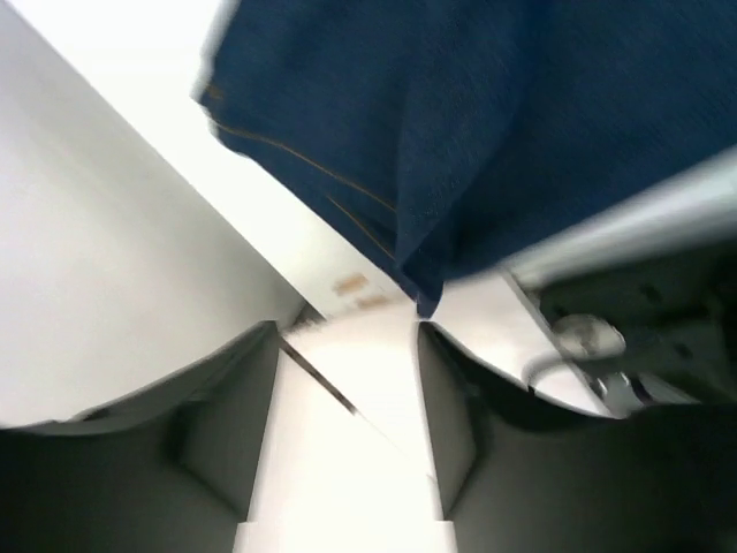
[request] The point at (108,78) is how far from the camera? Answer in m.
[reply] 0.234
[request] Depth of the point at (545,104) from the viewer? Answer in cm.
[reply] 16.2
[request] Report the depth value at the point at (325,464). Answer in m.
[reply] 0.353
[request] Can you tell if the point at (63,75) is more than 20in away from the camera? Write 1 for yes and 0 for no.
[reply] 0
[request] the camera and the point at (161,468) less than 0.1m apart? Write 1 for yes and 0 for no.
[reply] 1
